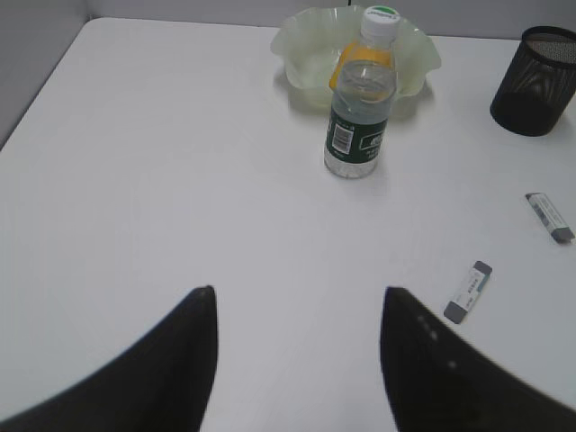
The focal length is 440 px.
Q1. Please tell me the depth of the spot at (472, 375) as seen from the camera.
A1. About 3.0 in

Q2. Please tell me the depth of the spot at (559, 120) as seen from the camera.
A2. About 22.1 in

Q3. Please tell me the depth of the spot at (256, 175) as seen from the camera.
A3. About 18.9 in

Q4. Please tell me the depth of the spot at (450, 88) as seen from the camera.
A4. About 23.5 in

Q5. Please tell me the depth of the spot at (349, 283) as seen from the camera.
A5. About 15.7 in

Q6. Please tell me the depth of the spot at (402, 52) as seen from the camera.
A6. About 23.6 in

